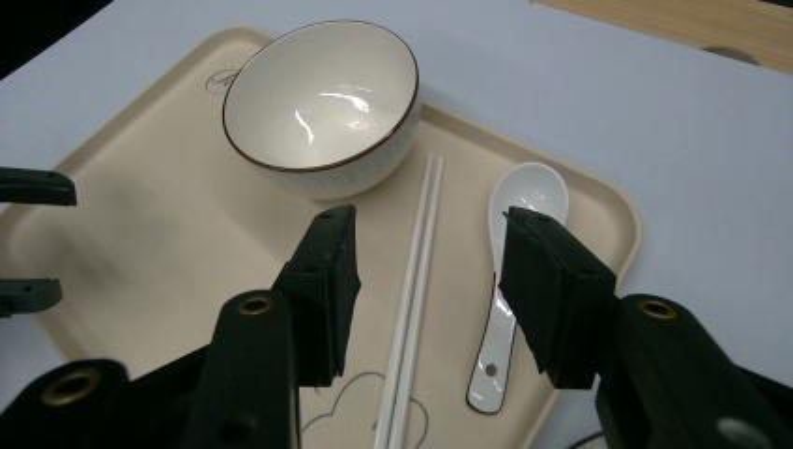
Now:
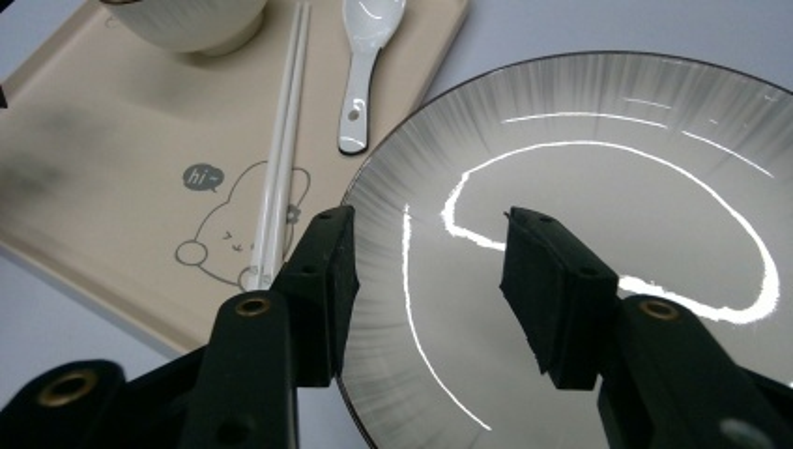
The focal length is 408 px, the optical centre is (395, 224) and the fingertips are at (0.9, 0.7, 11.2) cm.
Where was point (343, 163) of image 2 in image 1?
[468, 417]
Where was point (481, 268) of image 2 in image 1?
out of view
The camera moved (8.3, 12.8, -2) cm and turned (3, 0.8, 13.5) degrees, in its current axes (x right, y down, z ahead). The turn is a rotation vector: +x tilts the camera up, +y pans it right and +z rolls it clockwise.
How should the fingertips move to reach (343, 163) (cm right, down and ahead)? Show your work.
Match in image 1: (468, 417)
Lens distortion: small
Corrected for the turn = (468, 417) rotated by (-3, -0.8, -13.5) degrees = (510, 420)
Disparity in y = 420 - 163 = 257 px
Pixels from centre = 420 - 224 = 196 px
Depth = (focal length · move down - pixels from centre · move ahead) / disparity = (408 · 12.8 - 196 · (-2)) / 257 = (5222.4 - (-392)) / 257 = 5614.4 / 257 = 21.8 cm
Right of the camera = (x - centre x) · depth / focal length = (343 - 395) · 21.8 / 408 = -2.8 cm
Down from the camera = (y - centre y) · depth / focal length = (163 - 224) · 21.8 / 408 = -3.3 cm
From the fingertips = (right, down, depth) - fingertips = (-2.8, -3.3, 21.8) - (0.9, 0.7, 11.2) = (-3.7, -4.0, 10.6) cm
If I closed now, would that point be between the fingertips? no
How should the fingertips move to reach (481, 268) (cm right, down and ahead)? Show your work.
Match in image 1: out of view, so can't triangulate
Estimated depth ≈ 17.0 cm
Right of the camera = (x - centre x) · depth / focal length = (481 - 395) · 17.0 / 408 = 3.6 cm
Down from the camera = (y - centre y) · depth / focal length = (268 - 224) · 17.0 / 408 = 1.8 cm
From the fingertips = (right, down, depth) - fingertips = (3.6, 1.8, 17.0) - (0.9, 0.7, 11.2) = (2.7, 1.1, 5.8) cm
If I closed now, would that point be between the fingertips? no
